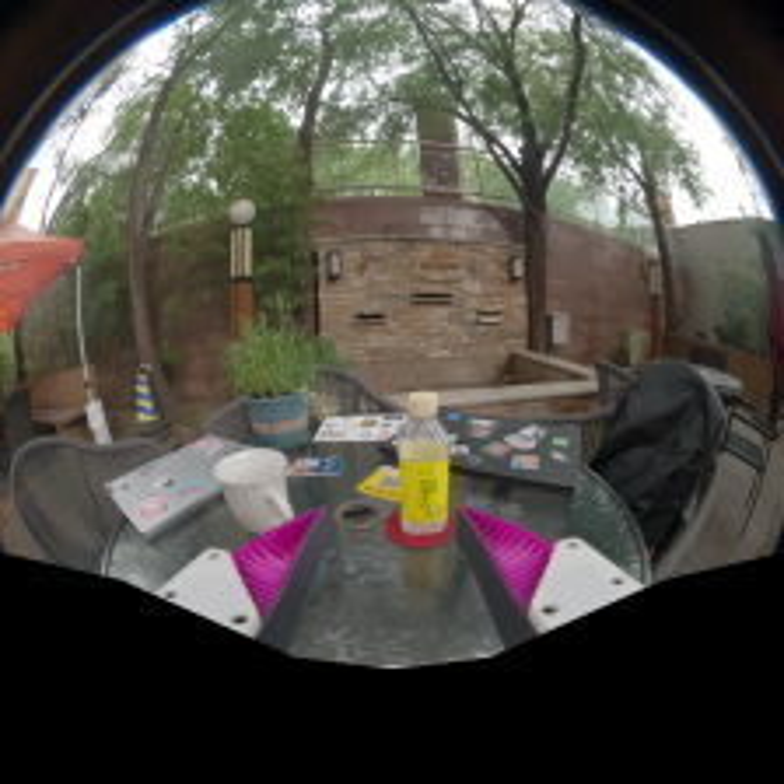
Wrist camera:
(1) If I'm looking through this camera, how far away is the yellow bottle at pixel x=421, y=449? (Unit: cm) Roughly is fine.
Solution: 27 centimetres
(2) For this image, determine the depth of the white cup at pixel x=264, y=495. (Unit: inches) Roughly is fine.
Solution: 11 inches
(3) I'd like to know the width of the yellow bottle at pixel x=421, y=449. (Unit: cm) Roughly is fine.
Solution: 4 centimetres
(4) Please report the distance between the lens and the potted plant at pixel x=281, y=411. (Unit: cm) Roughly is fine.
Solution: 53 centimetres
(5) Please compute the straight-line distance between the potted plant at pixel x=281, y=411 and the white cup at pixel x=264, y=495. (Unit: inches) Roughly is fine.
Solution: 11 inches
